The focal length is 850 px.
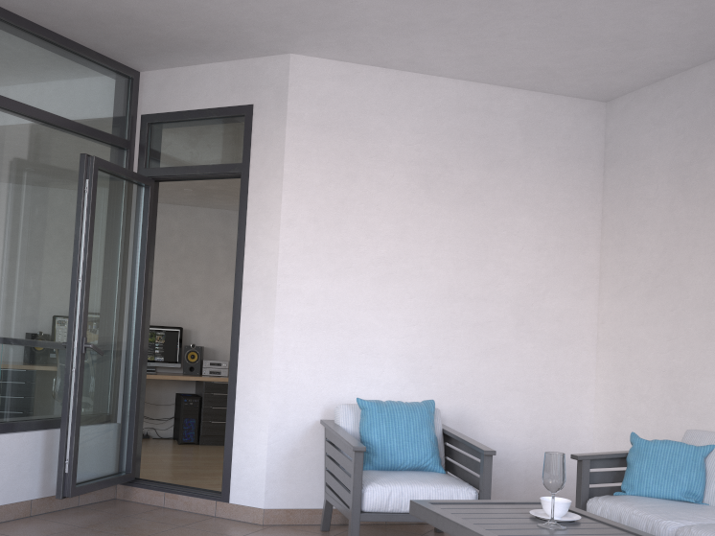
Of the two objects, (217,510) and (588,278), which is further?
(588,278)

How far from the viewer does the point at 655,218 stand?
5493mm

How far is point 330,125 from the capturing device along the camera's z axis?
5368 millimetres

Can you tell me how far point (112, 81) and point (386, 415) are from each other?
2.84 metres

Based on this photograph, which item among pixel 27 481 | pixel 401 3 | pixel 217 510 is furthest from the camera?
pixel 217 510

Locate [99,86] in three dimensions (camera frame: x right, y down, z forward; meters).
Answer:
(-1.68, -1.18, 5.48)

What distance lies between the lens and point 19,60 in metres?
4.87

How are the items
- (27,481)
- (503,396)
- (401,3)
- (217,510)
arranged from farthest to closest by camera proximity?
(503,396), (217,510), (27,481), (401,3)

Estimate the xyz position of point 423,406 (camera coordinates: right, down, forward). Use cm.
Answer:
(39, 82, 504)

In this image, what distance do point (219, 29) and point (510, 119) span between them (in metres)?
2.06

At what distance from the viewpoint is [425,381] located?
5482mm

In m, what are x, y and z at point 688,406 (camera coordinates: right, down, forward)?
(1.93, 0.81, 5.07)

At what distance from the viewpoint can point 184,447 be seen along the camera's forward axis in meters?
8.96

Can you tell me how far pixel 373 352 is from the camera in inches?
212

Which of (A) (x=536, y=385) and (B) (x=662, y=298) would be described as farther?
(A) (x=536, y=385)

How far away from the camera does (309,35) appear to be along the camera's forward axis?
499 cm

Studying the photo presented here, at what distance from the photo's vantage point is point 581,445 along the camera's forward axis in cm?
585

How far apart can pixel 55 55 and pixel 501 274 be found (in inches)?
124

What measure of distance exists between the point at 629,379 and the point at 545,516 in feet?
7.64

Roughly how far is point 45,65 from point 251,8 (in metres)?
1.39

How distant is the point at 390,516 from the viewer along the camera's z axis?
4.46 metres

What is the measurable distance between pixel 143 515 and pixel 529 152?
345 cm

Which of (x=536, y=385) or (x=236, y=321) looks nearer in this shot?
(x=236, y=321)
